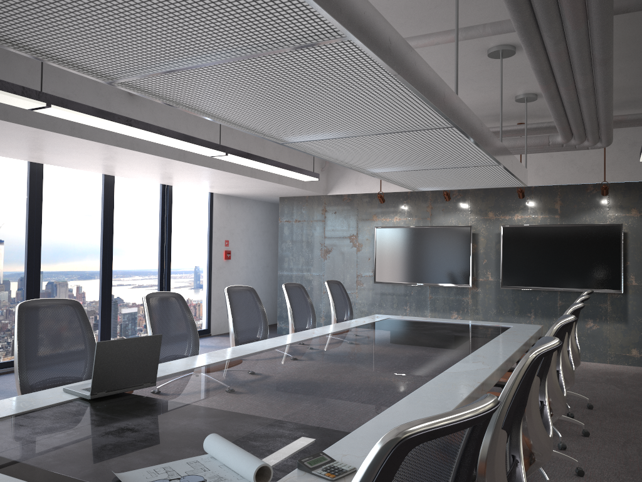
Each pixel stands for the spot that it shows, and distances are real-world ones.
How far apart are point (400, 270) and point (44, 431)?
24.0ft

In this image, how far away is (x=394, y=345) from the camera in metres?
4.42

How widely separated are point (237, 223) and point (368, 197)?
270 cm

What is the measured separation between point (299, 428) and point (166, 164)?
518 centimetres

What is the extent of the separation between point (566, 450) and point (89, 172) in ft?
22.0

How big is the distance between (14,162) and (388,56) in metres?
5.92

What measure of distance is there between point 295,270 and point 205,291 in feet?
5.40

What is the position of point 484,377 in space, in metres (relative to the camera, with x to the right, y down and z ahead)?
(0.96, 0.80, 3.26)

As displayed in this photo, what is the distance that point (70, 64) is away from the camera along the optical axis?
2564mm

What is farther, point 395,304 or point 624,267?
point 395,304

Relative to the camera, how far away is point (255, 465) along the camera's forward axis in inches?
66.0

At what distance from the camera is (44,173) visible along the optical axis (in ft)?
23.4

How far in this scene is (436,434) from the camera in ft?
3.24

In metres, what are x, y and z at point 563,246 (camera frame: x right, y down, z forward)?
(3.48, 0.08, 7.97)

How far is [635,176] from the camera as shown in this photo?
25.2 ft

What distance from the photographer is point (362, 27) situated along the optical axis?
7.24ft

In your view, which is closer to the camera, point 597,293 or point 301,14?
point 301,14

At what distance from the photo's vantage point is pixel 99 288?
792cm

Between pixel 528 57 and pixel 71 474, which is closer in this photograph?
pixel 71 474

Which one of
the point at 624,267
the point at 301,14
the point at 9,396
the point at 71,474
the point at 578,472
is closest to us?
the point at 71,474

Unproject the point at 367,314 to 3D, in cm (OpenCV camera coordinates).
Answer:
(80, 126, 948)

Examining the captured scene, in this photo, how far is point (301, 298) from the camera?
5.81 metres

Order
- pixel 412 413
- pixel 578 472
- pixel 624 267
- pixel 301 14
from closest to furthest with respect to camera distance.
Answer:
pixel 301 14 → pixel 412 413 → pixel 578 472 → pixel 624 267
